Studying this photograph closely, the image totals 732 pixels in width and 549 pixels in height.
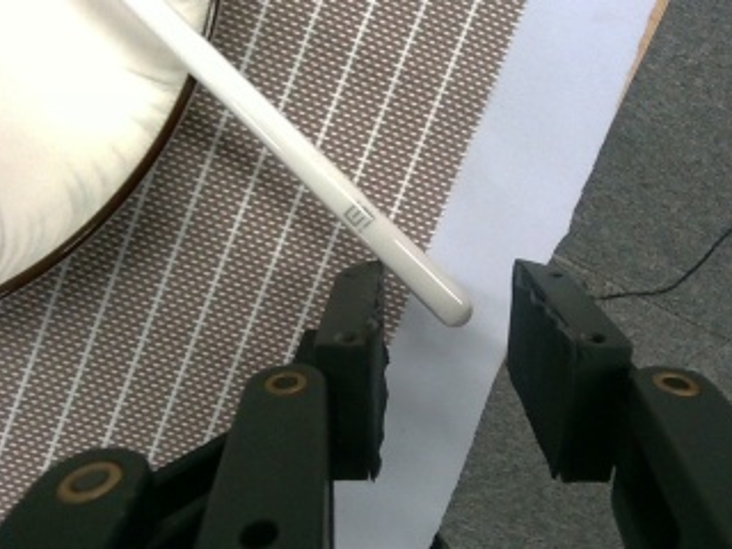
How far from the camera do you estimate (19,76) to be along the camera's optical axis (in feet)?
0.419

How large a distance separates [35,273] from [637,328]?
2.810 ft

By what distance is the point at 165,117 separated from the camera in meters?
0.113

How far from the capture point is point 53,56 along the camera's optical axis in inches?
5.00

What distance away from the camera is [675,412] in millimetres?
61

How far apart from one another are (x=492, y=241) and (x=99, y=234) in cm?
10.7

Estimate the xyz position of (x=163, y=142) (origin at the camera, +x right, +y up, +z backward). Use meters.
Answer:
(-0.041, 0.027, -0.105)

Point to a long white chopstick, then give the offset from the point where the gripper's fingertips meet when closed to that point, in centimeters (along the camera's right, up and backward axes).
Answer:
[298, 161], offset (-3.2, 3.2, -0.1)

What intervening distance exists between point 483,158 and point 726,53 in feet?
2.852

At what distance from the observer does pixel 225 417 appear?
0.142 m

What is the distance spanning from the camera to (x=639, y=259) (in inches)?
30.46

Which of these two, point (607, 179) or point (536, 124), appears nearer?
point (536, 124)

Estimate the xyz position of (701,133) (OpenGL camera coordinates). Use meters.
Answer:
(0.537, 0.226, -0.753)

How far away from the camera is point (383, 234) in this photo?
93mm

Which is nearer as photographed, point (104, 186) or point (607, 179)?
point (104, 186)

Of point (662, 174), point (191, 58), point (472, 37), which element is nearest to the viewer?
point (191, 58)

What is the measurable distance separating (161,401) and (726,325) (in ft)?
3.019

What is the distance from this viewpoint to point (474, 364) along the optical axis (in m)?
0.141
